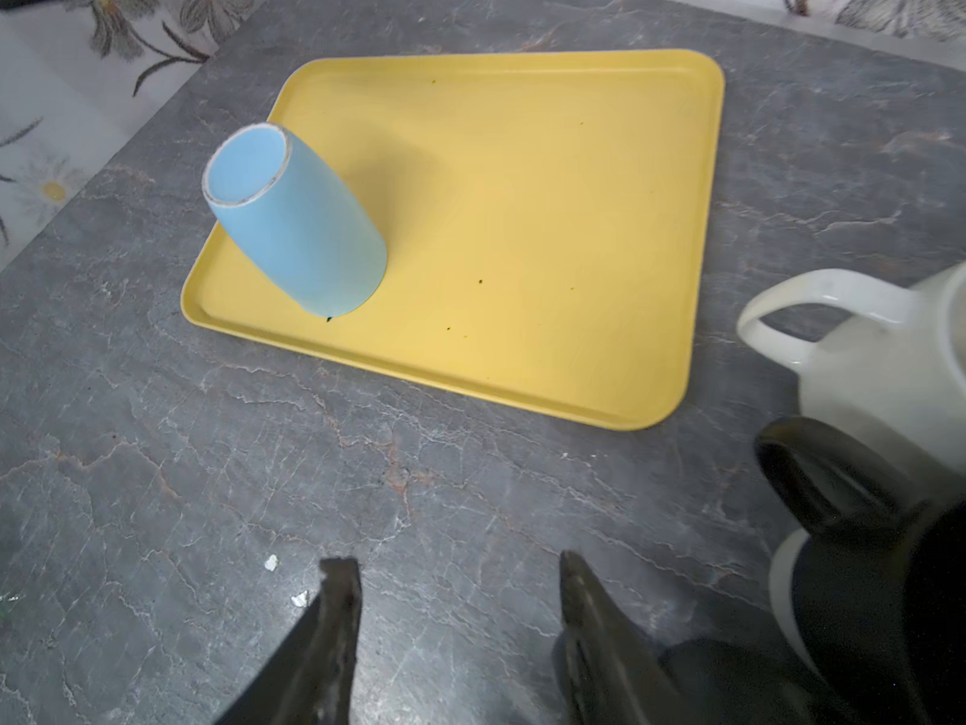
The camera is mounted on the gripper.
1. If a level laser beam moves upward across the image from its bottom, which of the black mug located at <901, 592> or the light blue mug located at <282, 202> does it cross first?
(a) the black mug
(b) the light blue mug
a
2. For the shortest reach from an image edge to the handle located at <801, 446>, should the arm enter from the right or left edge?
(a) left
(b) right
b
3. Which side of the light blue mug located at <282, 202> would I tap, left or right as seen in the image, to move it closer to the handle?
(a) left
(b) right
a
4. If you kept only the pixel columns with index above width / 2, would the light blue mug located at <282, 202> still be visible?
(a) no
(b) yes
a
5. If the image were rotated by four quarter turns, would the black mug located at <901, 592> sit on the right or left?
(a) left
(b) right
b
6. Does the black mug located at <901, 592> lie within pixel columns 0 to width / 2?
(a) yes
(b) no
b
